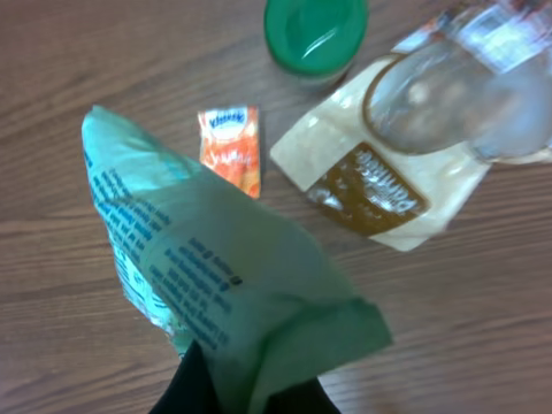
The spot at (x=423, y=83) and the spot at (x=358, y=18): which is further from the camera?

spot at (x=423, y=83)

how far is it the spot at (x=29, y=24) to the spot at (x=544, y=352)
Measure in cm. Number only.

55.1

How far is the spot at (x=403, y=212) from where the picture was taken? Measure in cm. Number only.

28.5

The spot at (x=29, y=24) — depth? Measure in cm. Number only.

32.6

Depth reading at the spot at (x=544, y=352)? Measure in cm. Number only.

34.2

